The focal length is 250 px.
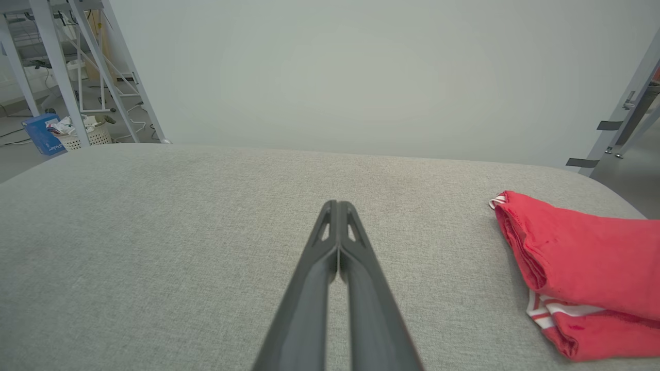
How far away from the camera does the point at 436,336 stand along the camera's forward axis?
0.643ft

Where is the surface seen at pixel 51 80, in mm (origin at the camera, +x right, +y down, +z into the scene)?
(-2661, -1004, 2290)

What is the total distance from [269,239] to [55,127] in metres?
1.774

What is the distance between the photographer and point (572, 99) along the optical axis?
1.648 feet

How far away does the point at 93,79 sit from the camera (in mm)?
2243

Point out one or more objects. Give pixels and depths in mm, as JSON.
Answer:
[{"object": "garment", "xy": [582, 263], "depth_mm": 210}]

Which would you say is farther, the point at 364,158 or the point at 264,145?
the point at 264,145

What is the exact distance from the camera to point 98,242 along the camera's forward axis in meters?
0.288

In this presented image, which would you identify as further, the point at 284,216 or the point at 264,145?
the point at 264,145

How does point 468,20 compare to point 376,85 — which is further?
point 376,85

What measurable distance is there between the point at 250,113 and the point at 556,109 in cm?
72.8

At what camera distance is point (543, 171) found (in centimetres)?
41.3

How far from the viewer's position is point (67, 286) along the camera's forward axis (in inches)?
9.62

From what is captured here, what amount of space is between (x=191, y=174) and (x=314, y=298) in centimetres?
40.0

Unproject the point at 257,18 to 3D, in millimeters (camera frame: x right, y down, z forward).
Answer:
(-159, -373, 559)

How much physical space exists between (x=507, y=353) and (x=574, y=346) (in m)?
0.046

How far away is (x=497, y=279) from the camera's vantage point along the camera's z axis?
0.234 metres

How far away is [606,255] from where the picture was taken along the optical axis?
217 mm
